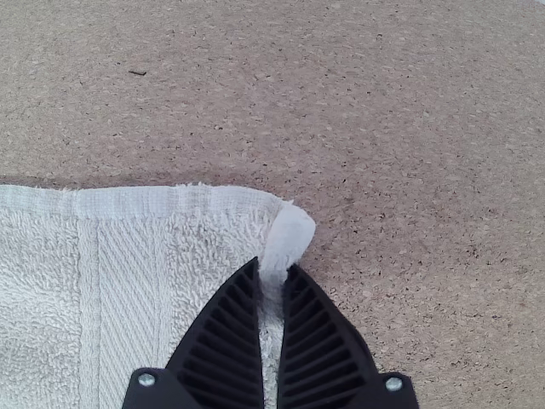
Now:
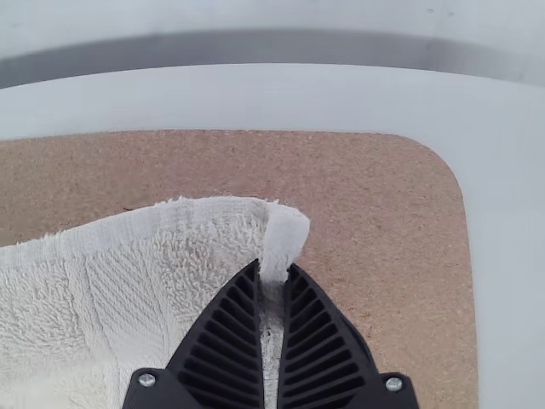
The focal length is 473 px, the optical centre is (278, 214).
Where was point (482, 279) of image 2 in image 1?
out of view
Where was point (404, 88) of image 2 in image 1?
out of view
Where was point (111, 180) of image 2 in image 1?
[110, 29]
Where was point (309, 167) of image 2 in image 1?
[438, 24]
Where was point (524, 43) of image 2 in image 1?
out of view
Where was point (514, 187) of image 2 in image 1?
out of view
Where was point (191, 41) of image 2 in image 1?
out of view
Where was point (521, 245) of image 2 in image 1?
out of view
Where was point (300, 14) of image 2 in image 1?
out of view
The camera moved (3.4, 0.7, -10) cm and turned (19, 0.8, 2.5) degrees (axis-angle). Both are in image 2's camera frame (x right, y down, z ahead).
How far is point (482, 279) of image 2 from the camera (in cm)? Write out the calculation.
In image 1: out of view, so can't triangulate
Estimated depth ≈ 22.7 cm
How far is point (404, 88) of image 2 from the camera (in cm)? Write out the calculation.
In image 1: out of view, so can't triangulate
Estimated depth ≈ 28.4 cm
